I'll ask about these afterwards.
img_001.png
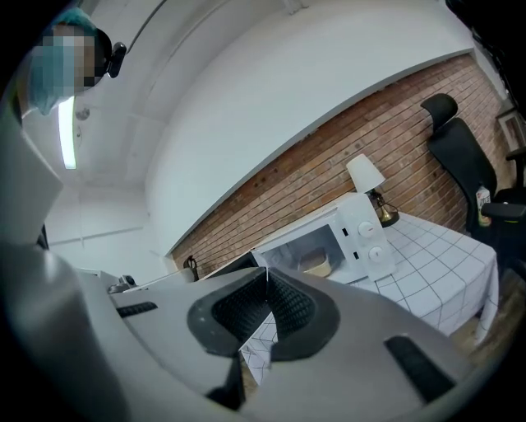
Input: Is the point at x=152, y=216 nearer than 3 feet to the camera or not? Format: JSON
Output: {"answer": false}
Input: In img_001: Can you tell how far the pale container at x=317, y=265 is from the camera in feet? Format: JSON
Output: {"answer_ft": 1.3}
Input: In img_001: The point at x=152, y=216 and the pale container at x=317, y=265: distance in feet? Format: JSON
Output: {"answer_ft": 9.9}
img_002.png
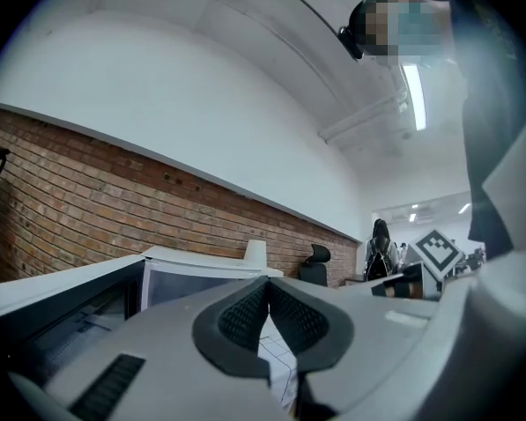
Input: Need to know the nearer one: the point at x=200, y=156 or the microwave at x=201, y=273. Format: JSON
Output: {"answer": "microwave at x=201, y=273"}
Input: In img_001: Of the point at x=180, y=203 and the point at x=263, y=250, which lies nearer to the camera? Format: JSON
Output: {"answer": "point at x=263, y=250"}
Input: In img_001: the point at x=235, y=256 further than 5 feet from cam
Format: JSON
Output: {"answer": false}
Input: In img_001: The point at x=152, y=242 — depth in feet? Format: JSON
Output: {"answer_ft": 7.1}
